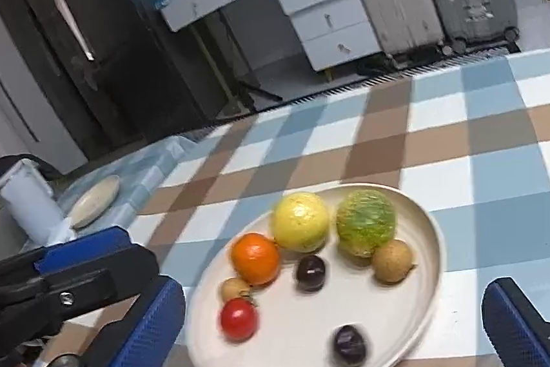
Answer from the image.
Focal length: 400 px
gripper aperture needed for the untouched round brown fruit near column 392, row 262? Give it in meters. 0.029
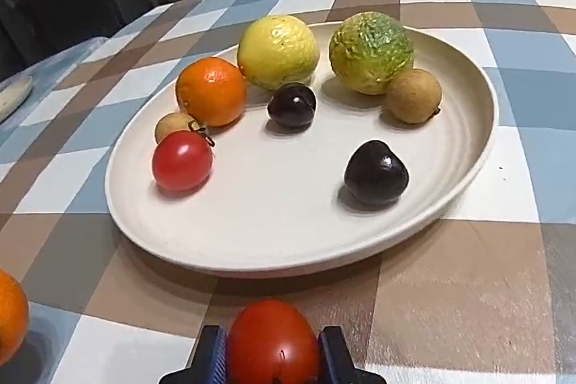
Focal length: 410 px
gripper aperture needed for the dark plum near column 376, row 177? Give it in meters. 0.025
